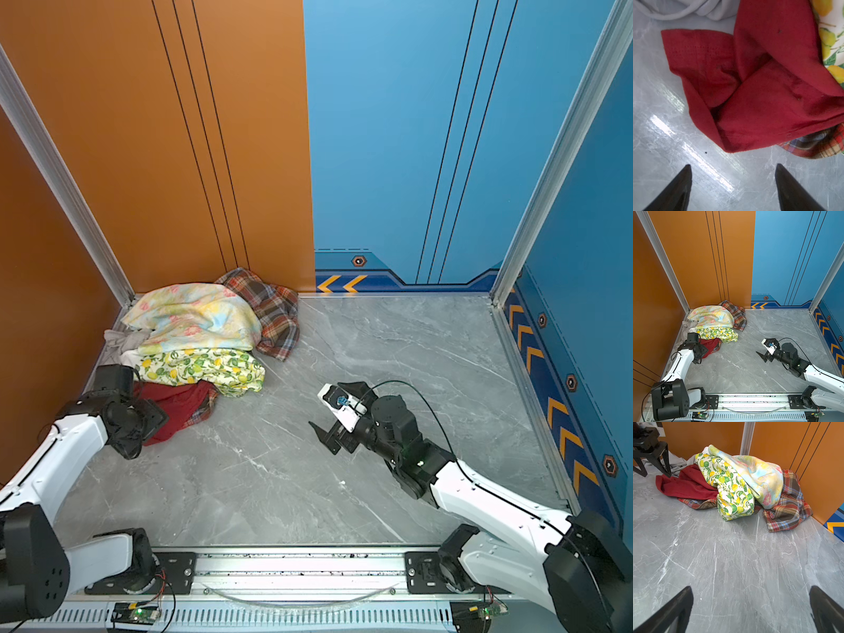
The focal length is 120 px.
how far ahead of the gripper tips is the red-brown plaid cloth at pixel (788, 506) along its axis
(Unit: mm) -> That'd be 332 millimeters.
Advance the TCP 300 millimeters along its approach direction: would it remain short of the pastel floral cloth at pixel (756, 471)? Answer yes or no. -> Yes.
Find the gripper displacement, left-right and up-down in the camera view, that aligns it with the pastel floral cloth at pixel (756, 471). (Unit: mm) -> Just 24 millimeters right and 54 millimeters up.
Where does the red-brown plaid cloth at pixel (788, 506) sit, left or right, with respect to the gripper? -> It's right for the red-brown plaid cloth at pixel (788, 506).
